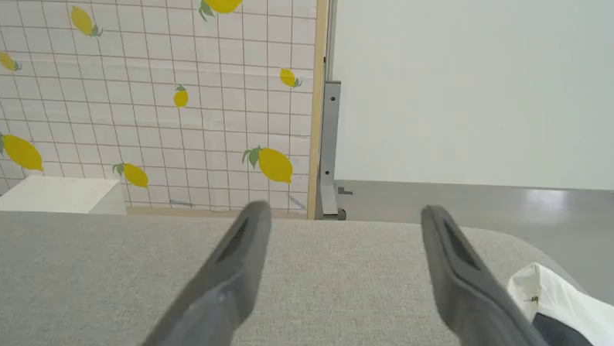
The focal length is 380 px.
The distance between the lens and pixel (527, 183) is 113.7 cm.
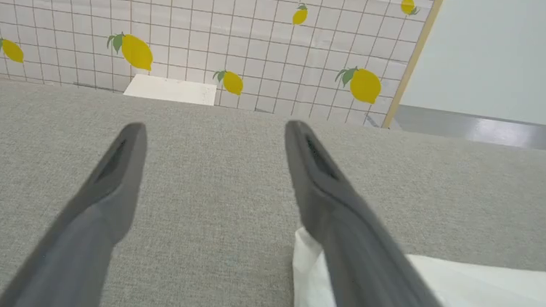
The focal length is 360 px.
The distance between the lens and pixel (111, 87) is 91.5 cm.
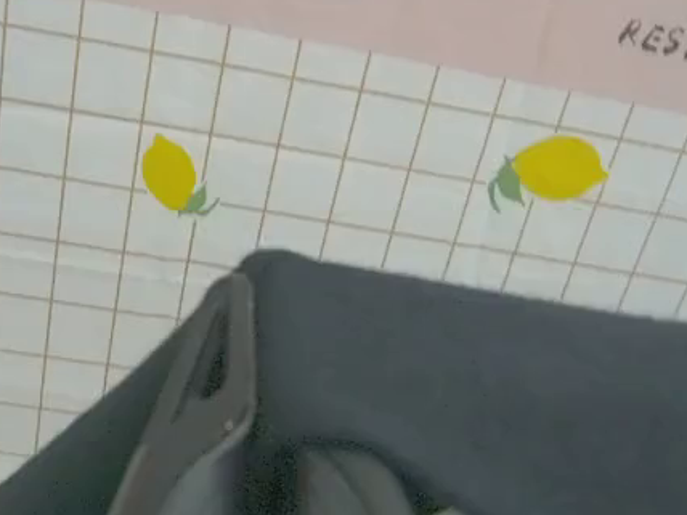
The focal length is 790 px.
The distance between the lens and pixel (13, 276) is 58.0 cm.
